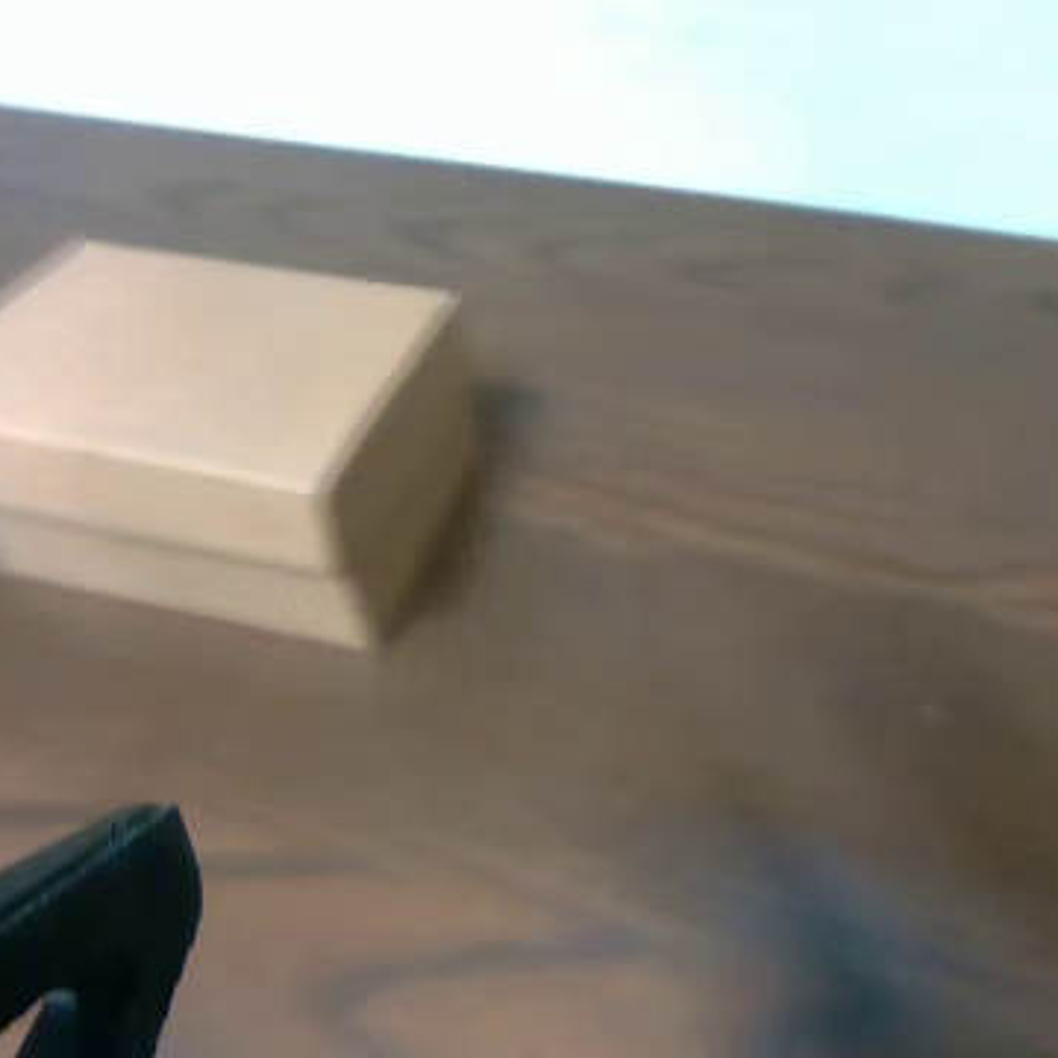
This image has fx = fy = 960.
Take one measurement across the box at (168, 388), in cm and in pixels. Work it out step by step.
Actual size ≈ 16.2 cm
Opposite edges: (138, 599), (187, 256)
Size in pixels = √((187 − 138)² + (599 − 256)²) = 346 px
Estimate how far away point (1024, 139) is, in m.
0.625
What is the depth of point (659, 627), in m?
0.428
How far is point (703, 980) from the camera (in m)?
0.325
